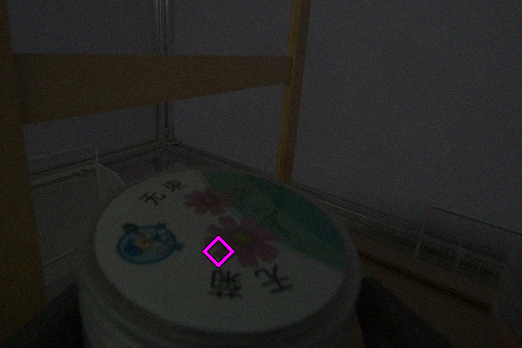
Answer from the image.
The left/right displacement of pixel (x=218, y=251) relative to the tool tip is 0.001 m to the left.
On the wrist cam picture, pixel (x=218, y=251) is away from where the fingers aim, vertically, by 0.030 m up.
